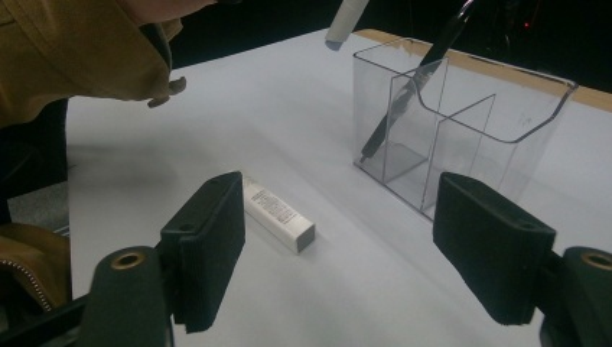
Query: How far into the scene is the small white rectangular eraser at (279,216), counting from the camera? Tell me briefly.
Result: 22.1 cm or so.
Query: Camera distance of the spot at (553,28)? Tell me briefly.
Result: Approximately 169.3 cm.
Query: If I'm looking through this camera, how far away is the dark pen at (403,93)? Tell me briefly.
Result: Estimated at 20.4 cm.
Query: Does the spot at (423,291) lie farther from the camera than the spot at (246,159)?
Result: no
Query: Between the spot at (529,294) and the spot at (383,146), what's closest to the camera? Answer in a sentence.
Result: The spot at (529,294) is nearer.
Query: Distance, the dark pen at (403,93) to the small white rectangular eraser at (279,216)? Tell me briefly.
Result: Looks like 11.7 cm.
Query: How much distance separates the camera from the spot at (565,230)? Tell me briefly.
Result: 22.0 cm or so.
